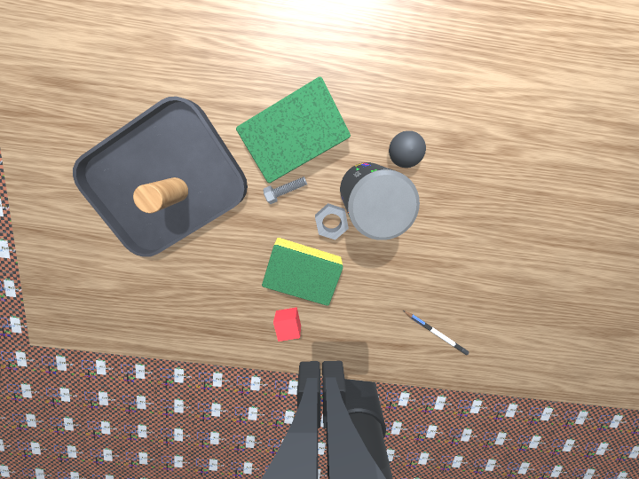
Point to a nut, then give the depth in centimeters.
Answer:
(334, 231), 40.9 centimeters

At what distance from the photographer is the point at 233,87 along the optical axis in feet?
1.225

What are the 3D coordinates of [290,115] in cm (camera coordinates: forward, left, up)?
(34.9, 3.2, 13.5)

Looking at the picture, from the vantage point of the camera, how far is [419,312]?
46.0cm

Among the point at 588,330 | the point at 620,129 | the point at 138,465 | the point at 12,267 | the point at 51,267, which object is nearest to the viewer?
the point at 620,129

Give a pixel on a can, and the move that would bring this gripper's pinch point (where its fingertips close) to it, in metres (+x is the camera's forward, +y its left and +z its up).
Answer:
(379, 200), offset (0.139, -0.053, 0.101)

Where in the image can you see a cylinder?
(160,194)

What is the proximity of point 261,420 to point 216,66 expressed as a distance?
1.389m

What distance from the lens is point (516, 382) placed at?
496mm

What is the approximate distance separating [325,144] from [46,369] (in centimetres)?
156.4

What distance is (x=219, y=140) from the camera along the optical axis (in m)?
0.378

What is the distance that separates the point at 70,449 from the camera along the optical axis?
1.399 meters

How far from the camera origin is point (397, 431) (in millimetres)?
1379

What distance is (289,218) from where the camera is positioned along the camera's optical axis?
41.9 centimetres

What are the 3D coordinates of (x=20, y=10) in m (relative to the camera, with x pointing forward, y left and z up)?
(0.350, 0.327, 0.251)

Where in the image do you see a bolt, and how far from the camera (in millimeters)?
(282,190), 395 millimeters

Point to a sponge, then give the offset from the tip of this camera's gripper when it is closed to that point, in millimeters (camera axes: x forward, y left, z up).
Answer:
[303,271], offset (251, 22, 25)

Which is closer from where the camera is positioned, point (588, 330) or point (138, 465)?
point (588, 330)

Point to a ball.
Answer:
(407, 149)

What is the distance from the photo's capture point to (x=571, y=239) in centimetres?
42.9

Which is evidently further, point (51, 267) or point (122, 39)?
point (51, 267)

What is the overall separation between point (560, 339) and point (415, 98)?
1.346ft

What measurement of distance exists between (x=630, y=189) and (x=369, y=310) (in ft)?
1.216
